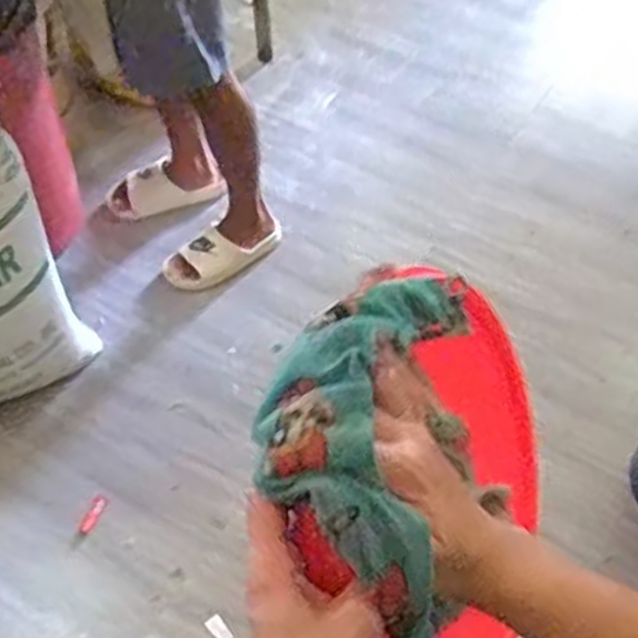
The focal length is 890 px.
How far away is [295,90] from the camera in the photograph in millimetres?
2364

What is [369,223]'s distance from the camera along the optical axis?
1979 millimetres

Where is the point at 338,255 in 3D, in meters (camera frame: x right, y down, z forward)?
(0.043, -0.137, 1.970)

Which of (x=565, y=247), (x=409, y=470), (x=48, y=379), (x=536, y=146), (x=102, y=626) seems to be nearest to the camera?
(x=409, y=470)

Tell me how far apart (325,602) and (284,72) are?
7.037 ft

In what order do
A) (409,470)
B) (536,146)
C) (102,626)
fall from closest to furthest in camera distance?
(409,470) → (102,626) → (536,146)

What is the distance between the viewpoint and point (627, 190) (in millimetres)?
2047

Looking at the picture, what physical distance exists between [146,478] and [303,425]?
129.4 centimetres

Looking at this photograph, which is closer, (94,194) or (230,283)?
(230,283)

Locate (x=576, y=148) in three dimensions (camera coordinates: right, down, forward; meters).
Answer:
(0.590, -0.389, 2.061)

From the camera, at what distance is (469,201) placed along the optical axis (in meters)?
1.974

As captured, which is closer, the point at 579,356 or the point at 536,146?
the point at 579,356

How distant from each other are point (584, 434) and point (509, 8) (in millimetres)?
1351

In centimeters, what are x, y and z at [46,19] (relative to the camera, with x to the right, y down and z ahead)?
(-60.7, -66.4, 207.9)

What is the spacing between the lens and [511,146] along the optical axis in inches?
82.28

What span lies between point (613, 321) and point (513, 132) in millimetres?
605

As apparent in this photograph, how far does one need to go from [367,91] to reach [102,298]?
0.902 m

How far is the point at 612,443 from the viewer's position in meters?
1.642

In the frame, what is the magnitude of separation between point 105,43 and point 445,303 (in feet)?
4.166

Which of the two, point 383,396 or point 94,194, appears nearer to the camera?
point 383,396

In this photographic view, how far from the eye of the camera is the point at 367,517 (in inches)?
15.90

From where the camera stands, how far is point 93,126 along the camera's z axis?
220.3 centimetres

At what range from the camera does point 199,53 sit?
1569 mm
